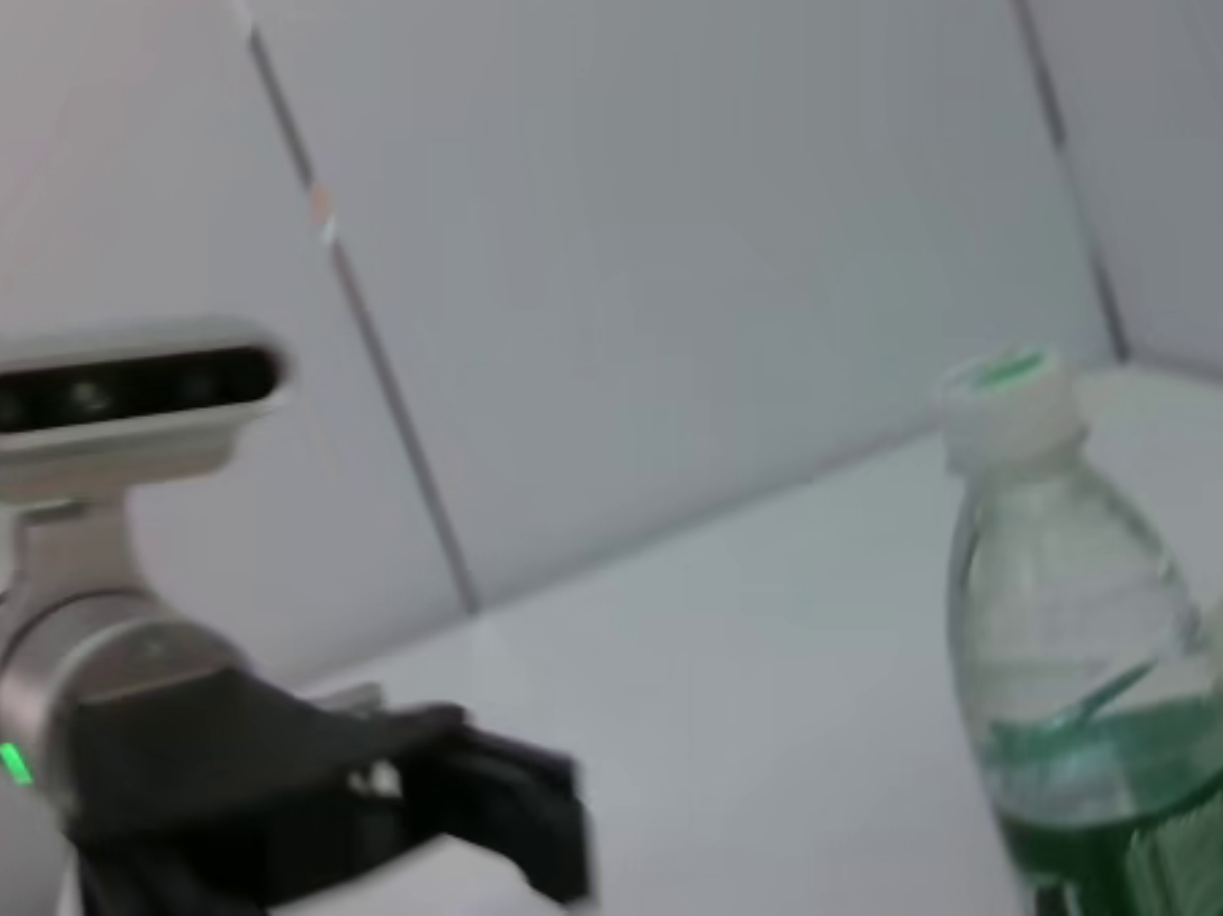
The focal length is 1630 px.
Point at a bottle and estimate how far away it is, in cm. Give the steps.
Location: (1094, 698)
Edge pixels: (958, 684), (1203, 618)
Size in the image = √((1203 - 958)² + (684 - 618)²) = 254 px
Actual size ≈ 5.6 cm
Distance = focal length × actual size / size in the image = 1630 × 5.6 / 254 = 35.9 cm
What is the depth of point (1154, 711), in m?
0.353
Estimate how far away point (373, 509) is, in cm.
86.4
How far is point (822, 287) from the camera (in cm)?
92.5
